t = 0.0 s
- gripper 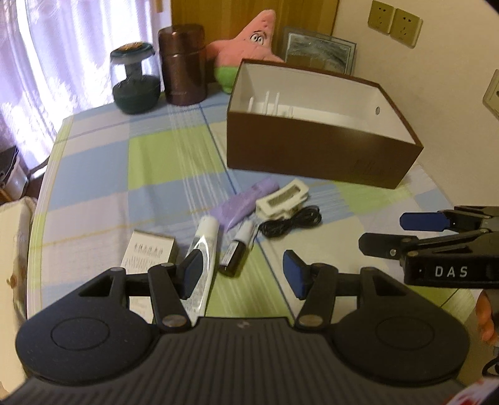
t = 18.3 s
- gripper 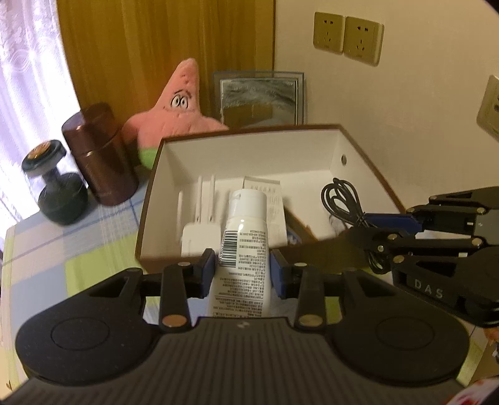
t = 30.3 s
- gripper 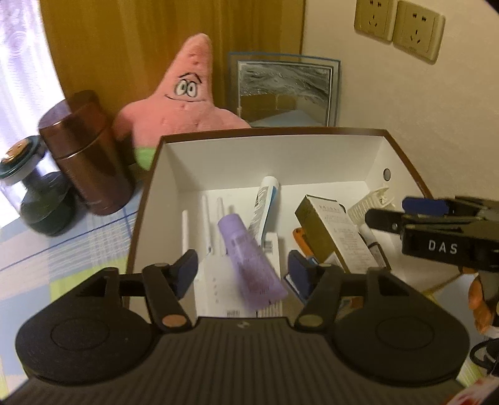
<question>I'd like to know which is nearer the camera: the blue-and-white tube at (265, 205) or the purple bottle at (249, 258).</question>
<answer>That would be the purple bottle.</answer>
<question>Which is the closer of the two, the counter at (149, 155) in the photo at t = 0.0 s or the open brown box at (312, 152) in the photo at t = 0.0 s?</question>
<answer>The open brown box is nearer.</answer>
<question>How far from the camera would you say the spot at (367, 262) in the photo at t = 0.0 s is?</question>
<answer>Depth: 30.7 cm.</answer>
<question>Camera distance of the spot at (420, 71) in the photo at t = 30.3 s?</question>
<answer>Depth: 24.7 cm.</answer>
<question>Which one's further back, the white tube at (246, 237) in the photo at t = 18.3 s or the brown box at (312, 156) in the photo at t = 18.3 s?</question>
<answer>The brown box is farther.</answer>
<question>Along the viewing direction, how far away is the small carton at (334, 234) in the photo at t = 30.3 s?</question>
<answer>Looks like 25.4 cm.</answer>
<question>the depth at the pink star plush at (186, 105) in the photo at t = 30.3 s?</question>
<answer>I'd estimate 31.7 cm.</answer>
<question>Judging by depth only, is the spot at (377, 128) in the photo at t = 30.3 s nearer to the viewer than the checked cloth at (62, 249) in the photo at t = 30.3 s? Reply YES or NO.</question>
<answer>NO</answer>
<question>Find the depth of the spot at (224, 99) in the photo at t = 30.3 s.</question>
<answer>Estimated at 44.0 cm.</answer>
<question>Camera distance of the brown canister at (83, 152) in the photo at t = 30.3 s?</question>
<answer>It's about 27.0 cm away.</answer>
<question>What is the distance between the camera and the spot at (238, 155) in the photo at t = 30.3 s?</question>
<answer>Roughly 32.8 cm.</answer>
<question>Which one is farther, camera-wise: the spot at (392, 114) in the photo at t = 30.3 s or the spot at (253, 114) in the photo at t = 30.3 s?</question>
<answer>Farther: the spot at (253, 114) in the photo at t = 30.3 s</answer>
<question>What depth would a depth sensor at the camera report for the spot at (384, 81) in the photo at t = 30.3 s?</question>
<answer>It's 31.9 cm away.</answer>
